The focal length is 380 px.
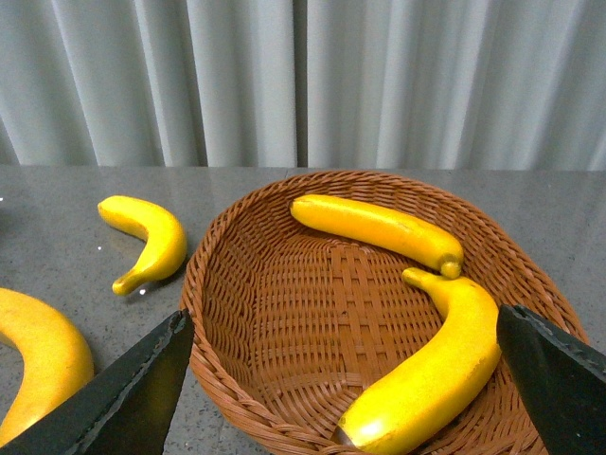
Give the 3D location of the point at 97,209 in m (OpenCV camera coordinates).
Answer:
(-0.278, -0.030, 0.505)

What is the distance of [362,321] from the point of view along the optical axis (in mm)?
305

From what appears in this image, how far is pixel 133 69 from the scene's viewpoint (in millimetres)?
604

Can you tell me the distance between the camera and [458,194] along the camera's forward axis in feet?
1.818

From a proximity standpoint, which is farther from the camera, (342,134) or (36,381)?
(342,134)

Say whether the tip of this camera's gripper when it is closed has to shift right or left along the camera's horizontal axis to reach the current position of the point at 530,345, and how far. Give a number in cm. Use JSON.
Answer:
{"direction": "right", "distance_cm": 4.6}

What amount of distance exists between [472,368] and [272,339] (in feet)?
0.463

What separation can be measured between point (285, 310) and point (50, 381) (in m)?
0.167

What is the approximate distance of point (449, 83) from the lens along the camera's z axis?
1.937 feet

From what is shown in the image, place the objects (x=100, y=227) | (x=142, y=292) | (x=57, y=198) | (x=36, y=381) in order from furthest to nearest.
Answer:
(x=57, y=198)
(x=100, y=227)
(x=142, y=292)
(x=36, y=381)

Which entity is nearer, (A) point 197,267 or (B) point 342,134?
(A) point 197,267

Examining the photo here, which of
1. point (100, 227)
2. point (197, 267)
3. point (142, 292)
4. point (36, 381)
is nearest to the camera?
point (36, 381)

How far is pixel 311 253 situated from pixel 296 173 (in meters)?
0.267

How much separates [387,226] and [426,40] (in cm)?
35.5

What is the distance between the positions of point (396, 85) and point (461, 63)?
0.329 ft

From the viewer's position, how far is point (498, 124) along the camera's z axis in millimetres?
625

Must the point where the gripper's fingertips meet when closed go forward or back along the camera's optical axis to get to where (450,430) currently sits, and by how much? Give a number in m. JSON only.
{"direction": "forward", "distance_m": 0.115}

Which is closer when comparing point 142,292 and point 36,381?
point 36,381

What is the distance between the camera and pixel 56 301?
342 mm

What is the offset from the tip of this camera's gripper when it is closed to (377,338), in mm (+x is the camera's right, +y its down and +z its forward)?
(49, 60, 190)

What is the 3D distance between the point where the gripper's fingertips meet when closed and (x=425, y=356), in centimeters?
15.5

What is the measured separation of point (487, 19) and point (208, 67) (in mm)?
403

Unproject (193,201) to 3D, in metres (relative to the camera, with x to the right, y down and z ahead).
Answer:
(-0.153, -0.043, 0.524)

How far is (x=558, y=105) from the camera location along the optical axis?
59.4cm

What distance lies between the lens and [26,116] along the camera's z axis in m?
0.623

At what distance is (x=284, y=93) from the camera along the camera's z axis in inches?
22.89

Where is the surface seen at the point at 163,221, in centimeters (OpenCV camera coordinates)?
(-14.7, -1.1, 39.4)
